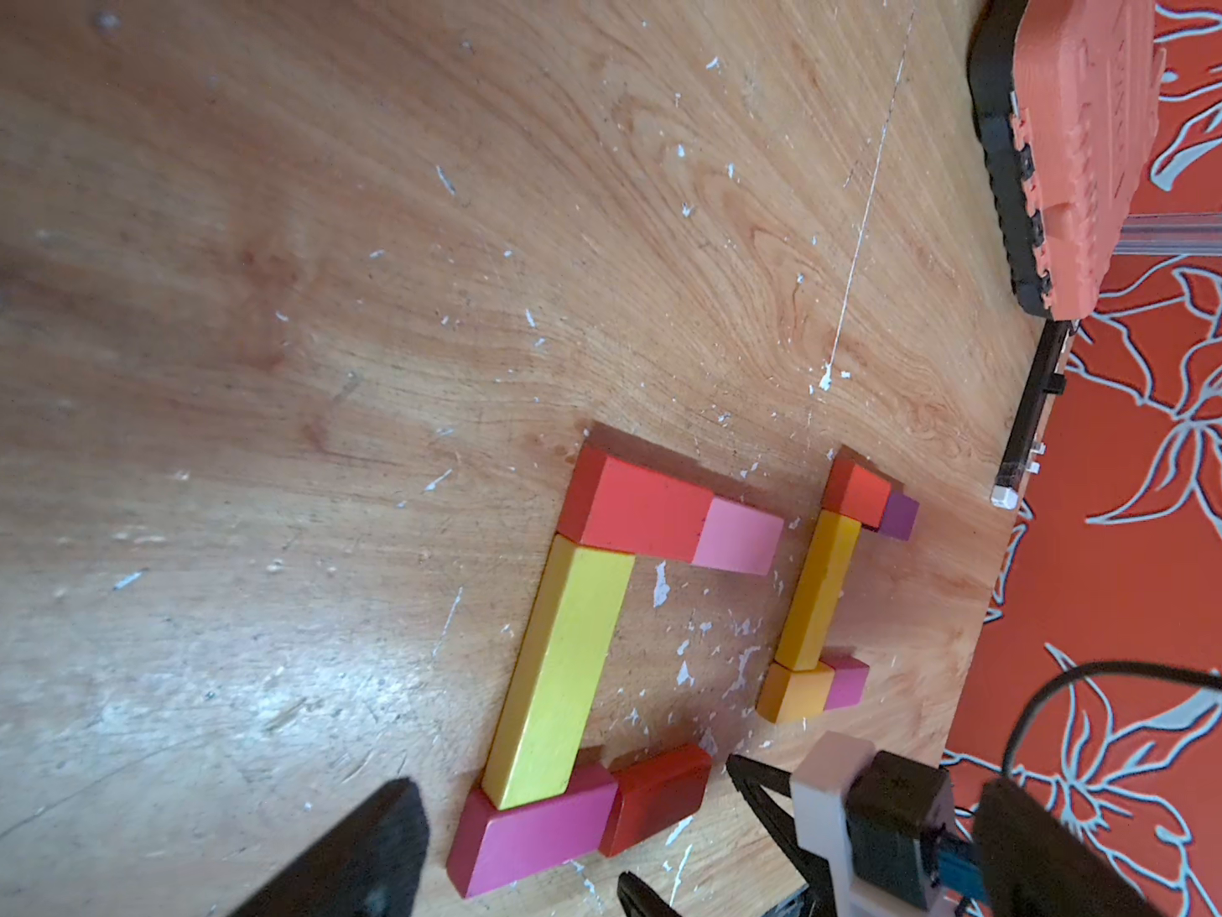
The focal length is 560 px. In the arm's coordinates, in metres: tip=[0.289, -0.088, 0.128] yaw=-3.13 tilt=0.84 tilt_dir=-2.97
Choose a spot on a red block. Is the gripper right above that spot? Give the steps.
Red block: at (663, 784)
Spot straight below the gripper: (418, 582)
Error right in the picture: about 0.084 m
Error up in the picture: about -0.130 m
Picture right, in the arm's axes = (cos(yaw), sin(yaw)) = (cos(-3.13), sin(-3.13)) = (-1.000, -0.012)
Picture up, in the arm's axes = (-sin(yaw), cos(yaw)) = (0.012, -1.000)
Move = error right * picture right + error up * picture up = 0.084 * (-1.000, -0.012) + (-0.130) * (0.012, -1.000) = (-0.086, 0.129) m
Target = tip + move = (0.289, -0.088) + (-0.086, 0.129) = (0.203, 0.041) m
Distance to move = sqrt((-0.086)^2 + 0.129^2) = 0.155 m
Lined up (within 0.02 m)? 0.155 >= 0.02, so no
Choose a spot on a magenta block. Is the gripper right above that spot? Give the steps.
Magenta block: at (522, 841)
Spot straight below the gripper: (418, 582)
Error right in the picture: about 0.015 m
Error up in the picture: about -0.100 m
Picture right, in the arm's axes = (cos(yaw), sin(yaw)) = (cos(-3.13), sin(-3.13)) = (-1.000, -0.012)
Picture up, in the arm's axes = (-sin(yaw), cos(yaw)) = (0.012, -1.000)
Move = error right * picture right + error up * picture up = 0.015 * (-1.000, -0.012) + (-0.100) * (0.012, -1.000) = (-0.016, 0.100) m
Target = tip + move = (0.289, -0.088) + (-0.016, 0.100) = (0.273, 0.012) m
Distance to move = sqrt((-0.016)^2 + 0.100^2) = 0.101 m
Lined up (within 0.02 m)? 0.101 >= 0.02, so no
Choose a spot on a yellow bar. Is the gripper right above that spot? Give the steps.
Yellow bar: at (584, 575)
Spot straight below the gripper: (418, 582)
Error right in the picture: about 0.049 m
Error up in the picture: about -0.013 m
Picture right, in the arm's axes = (cos(yaw), sin(yaw)) = (cos(-3.13), sin(-3.13)) = (-1.000, -0.012)
Picture up, in the arm's axes = (-sin(yaw), cos(yaw)) = (0.012, -1.000)
Move = error right * picture right + error up * picture up = 0.049 * (-1.000, -0.012) + (-0.013) * (0.012, -1.000) = (-0.049, 0.012) m
Target = tip + move = (0.289, -0.088) + (-0.049, 0.012) = (0.240, -0.076) m
Distance to move = sqrt((-0.049)^2 + 0.012^2) = 0.050 m
Lined up (within 0.02 m)? 0.050 >= 0.02, so no
